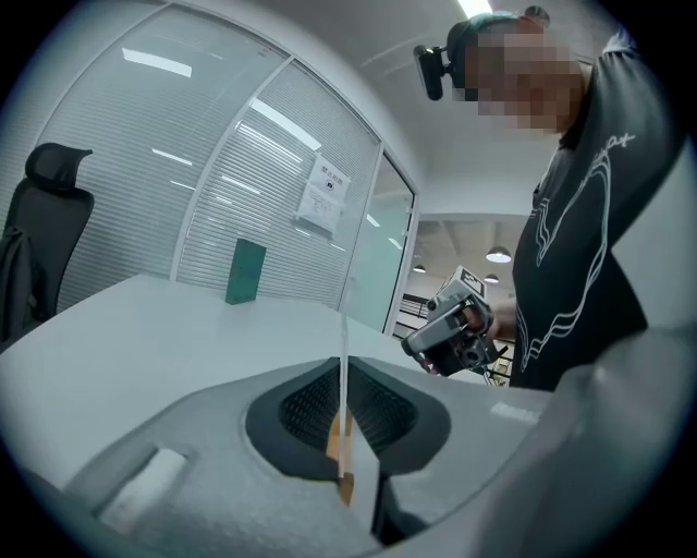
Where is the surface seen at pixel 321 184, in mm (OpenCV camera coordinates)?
(-168, -627, 1027)

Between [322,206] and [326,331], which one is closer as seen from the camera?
[326,331]

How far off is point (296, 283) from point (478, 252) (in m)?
5.748

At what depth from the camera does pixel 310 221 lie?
3.371 ft

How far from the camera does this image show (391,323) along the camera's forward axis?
2045mm

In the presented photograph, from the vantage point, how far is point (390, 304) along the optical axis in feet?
6.713

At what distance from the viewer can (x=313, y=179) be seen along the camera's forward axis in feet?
3.200

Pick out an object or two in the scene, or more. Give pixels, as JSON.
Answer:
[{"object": "holder", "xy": [341, 446]}, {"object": "card", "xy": [343, 366]}]

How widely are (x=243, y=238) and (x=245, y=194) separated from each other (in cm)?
23.1

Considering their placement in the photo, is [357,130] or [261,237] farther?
[357,130]

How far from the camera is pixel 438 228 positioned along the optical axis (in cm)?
439.8

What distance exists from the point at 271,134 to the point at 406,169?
5.442ft

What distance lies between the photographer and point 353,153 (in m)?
1.178

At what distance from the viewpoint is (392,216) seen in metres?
1.825

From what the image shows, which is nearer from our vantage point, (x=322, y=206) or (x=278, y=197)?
(x=278, y=197)

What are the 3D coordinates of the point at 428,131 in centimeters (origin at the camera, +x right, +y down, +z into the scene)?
(133.9, -238.4, 200.0)

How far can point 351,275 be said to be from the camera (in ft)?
4.441

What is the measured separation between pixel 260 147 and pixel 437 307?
109.8 centimetres
